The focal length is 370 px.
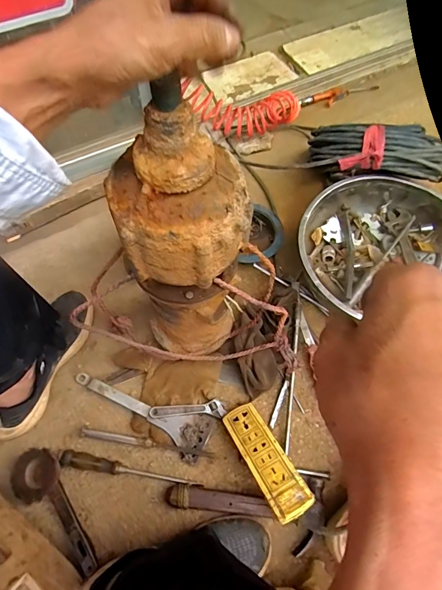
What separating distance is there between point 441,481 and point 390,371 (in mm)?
39

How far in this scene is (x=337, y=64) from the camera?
1224mm

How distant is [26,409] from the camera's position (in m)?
0.613

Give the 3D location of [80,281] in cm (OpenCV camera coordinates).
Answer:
(-30.2, -2.9, 79.2)

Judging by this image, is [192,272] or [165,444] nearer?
[192,272]

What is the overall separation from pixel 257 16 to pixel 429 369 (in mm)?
1551

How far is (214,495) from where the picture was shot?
60.9 cm

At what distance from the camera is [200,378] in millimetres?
680

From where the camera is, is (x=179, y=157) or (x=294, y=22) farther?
(x=294, y=22)

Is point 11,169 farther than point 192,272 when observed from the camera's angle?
No

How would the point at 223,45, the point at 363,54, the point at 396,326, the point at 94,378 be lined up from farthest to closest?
the point at 363,54 → the point at 94,378 → the point at 223,45 → the point at 396,326

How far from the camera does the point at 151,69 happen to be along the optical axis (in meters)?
0.261

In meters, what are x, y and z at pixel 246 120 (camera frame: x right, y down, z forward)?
(0.070, -0.485, 1.028)

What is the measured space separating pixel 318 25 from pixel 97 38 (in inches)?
54.98

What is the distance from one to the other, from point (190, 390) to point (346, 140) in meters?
0.568

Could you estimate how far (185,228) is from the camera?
0.371m

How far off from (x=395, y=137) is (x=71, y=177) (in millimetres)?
767

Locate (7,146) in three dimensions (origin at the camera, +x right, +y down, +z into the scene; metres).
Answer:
(-0.151, -0.105, 0.262)

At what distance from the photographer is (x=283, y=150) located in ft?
3.180

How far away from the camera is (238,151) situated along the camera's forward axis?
0.980 meters

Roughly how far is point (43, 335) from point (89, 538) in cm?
33.4

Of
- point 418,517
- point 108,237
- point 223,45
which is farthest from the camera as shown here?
point 108,237

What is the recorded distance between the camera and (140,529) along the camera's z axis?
23.58 inches
